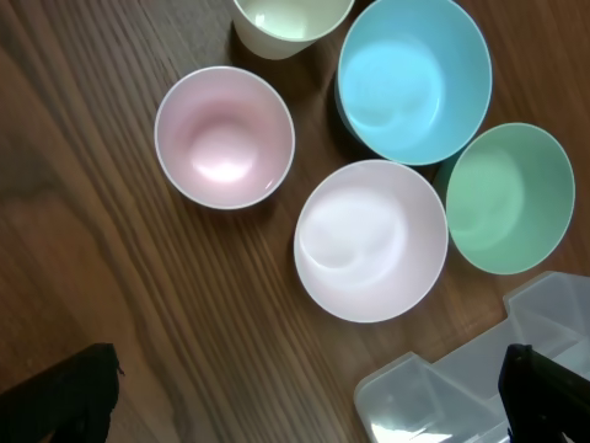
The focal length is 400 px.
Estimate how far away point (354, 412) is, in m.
0.356
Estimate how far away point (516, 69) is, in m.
0.351
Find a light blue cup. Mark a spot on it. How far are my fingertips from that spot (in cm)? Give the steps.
Where the fingertips would meet: pixel (307, 363), depth ~ 9.5 cm
Light blue cup: pixel (413, 96), depth ~ 32.7 cm
Ahead = object depth - fingertip depth = 32.7 - 9.5 = 23.2 cm
Right of the fingertips ~ 8.4 cm
Down from the fingertips ~ -13.7 cm
Straight-line distance = sqrt(ahead**2 + right**2 + down**2) = sqrt(23.2**2 + 8.4**2 + (-13.7)**2) = 28.2 cm
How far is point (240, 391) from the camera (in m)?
0.328
